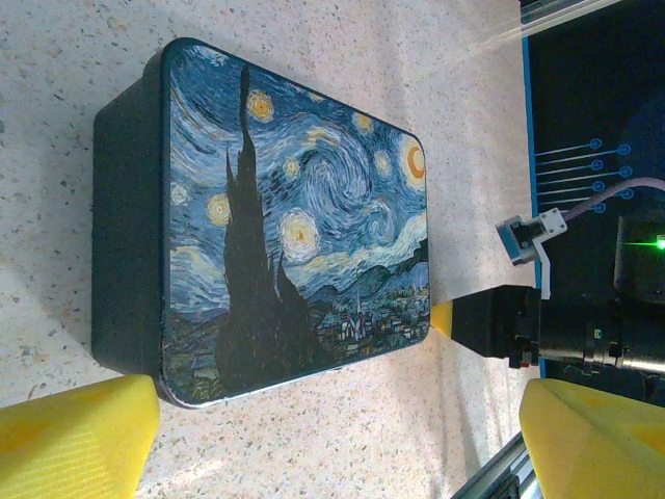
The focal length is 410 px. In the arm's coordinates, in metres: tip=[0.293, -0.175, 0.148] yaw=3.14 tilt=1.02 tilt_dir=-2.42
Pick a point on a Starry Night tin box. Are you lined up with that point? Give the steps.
Starry Night tin box: at (260, 228)
Going straight down, the gripper lands at: (192, 367)
Offset right in the image ≈ 0.025 m
Offset up in the image ≈ 0.050 m
Image right, in the arm's axes = (cos(yaw), sin(yaw)) = (cos(3.14), sin(3.14)) = (-1.000, 0.002)
Image up, in the arm's axes = (-sin(yaw), cos(yaw)) = (-0.002, -1.000)
Move = offset right * image right + offset up * image up = 0.025 * (-1.000, 0.002) + 0.050 * (-0.002, -1.000) = (-0.025, -0.050) m
New position = tip + move = (0.293, -0.175) + (-0.025, -0.050) = (0.268, -0.225) m
Length of the move = sqrt((-0.025)^2 + (-0.050)^2) = 0.056 m
Lined up (within 0.02 m)? 0.056 >= 0.02, so no
